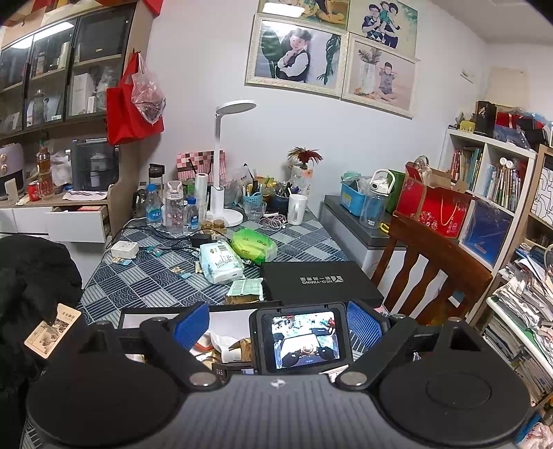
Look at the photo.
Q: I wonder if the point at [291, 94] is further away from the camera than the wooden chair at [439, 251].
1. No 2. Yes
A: 2. Yes
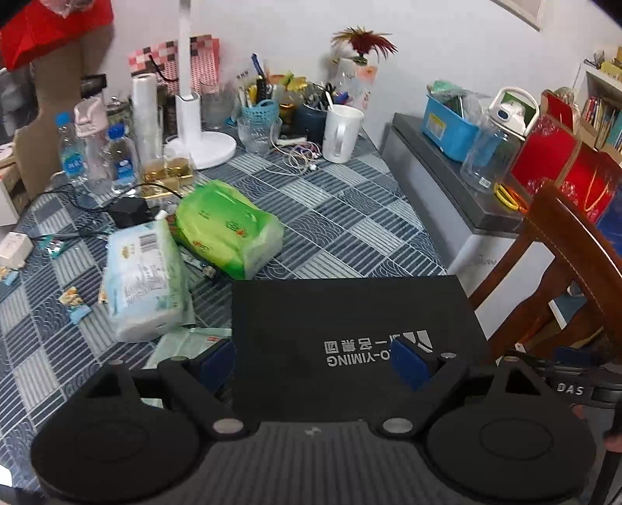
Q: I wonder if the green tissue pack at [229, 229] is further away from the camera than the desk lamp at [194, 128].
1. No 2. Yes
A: 1. No
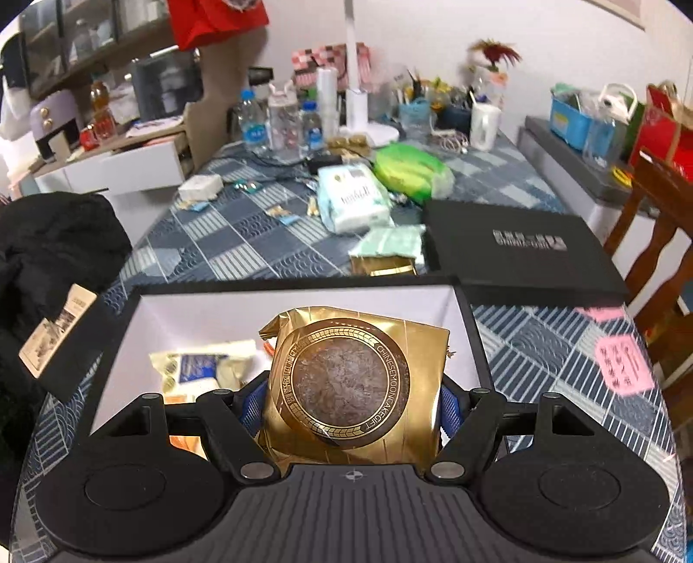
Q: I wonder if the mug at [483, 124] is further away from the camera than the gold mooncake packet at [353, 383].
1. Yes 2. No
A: 1. Yes
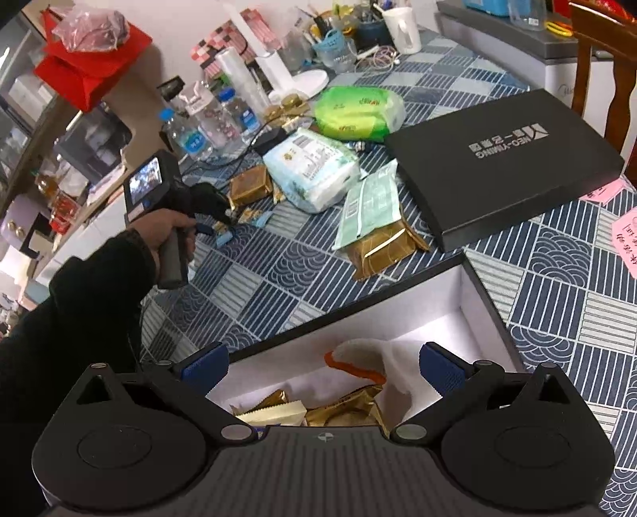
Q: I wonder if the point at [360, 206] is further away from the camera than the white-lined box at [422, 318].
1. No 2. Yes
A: 2. Yes
